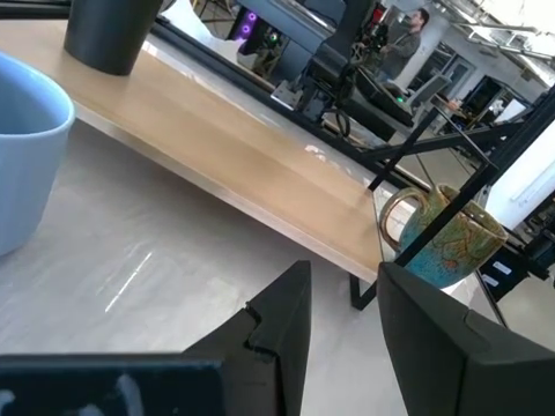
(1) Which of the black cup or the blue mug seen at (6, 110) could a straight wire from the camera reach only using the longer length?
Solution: The black cup.
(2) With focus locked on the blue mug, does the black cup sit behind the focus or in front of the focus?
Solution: Behind the focus.
